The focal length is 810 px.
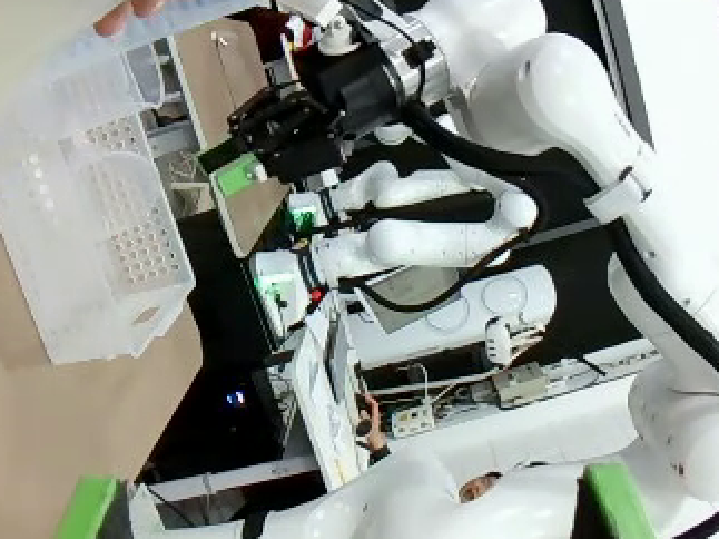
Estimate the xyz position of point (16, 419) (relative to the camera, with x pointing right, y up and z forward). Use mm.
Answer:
(-241, -106, 527)

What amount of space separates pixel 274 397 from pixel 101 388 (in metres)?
2.286

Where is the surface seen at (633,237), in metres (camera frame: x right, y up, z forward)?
(0.240, 0.028, 0.680)

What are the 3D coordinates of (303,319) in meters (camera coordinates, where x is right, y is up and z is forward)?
(-0.150, -0.135, 2.163)

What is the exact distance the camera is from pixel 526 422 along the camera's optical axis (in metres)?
4.374

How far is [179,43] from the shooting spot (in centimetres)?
173.3

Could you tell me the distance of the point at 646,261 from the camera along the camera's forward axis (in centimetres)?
68.0

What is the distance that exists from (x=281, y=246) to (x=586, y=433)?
2505 mm

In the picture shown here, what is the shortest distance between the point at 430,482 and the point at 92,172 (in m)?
0.466

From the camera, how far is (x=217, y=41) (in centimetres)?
211.1

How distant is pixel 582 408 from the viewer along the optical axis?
171.53 inches

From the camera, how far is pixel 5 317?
554mm

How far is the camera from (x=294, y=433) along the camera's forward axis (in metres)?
2.373

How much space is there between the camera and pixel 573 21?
4451 mm

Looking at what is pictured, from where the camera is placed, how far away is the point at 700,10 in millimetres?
4282

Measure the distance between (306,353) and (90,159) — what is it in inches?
56.51

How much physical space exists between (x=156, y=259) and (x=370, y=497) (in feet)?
1.129

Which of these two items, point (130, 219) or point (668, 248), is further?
point (130, 219)

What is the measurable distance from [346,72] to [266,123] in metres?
0.087
